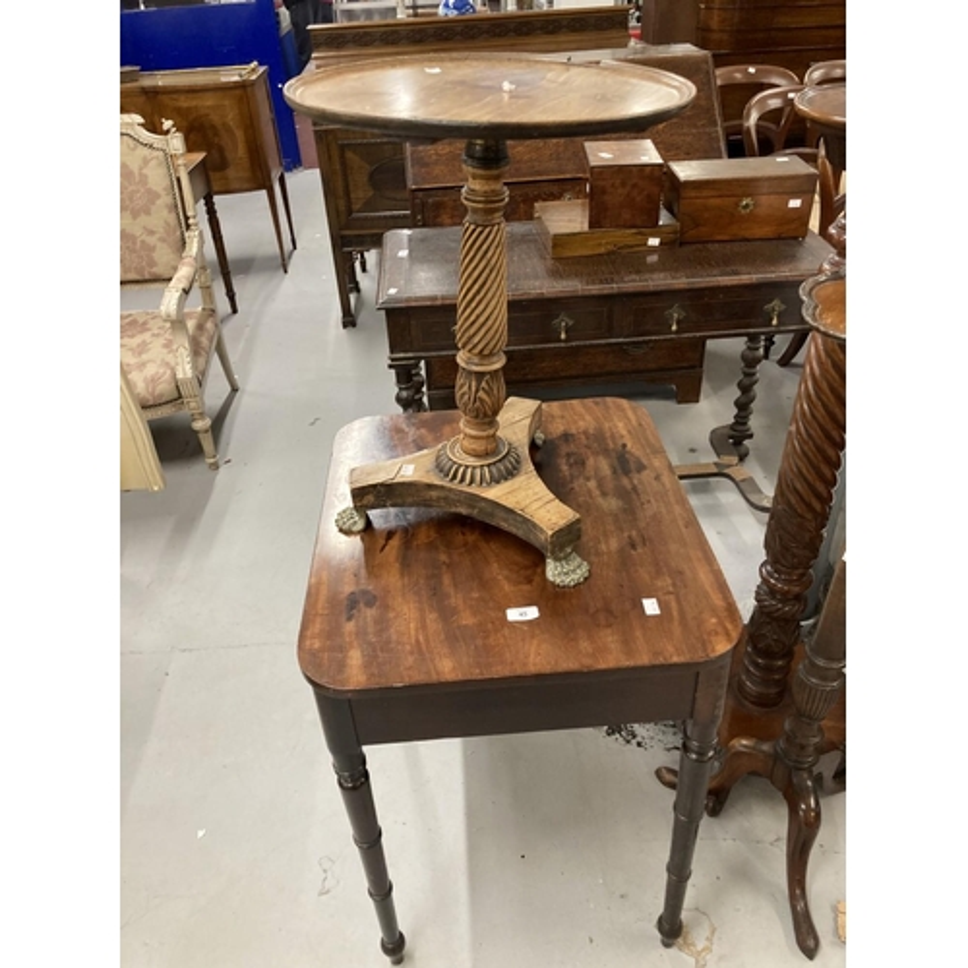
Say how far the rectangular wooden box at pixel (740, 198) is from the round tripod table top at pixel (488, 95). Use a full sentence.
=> The distance separating the rectangular wooden box at pixel (740, 198) and the round tripod table top at pixel (488, 95) is roughly 3.8 feet.
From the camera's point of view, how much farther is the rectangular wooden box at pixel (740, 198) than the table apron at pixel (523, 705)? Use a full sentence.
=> Along the optical axis, the rectangular wooden box at pixel (740, 198) is offset behind the table apron at pixel (523, 705) by 2.9 feet.
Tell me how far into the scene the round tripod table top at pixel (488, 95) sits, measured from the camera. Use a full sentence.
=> Relative to the camera, the round tripod table top at pixel (488, 95) sits at a depth of 4.4 feet.
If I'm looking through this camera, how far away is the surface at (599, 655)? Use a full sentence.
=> The z-distance from the camera to the surface at (599, 655) is 4.7 feet.
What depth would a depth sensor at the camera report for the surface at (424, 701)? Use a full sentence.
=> The z-distance from the camera to the surface at (424, 701) is 4.7 feet.
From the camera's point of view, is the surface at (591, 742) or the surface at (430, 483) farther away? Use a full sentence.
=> Of the surface at (430, 483) and the surface at (591, 742), the one sitting further away is the surface at (591, 742).
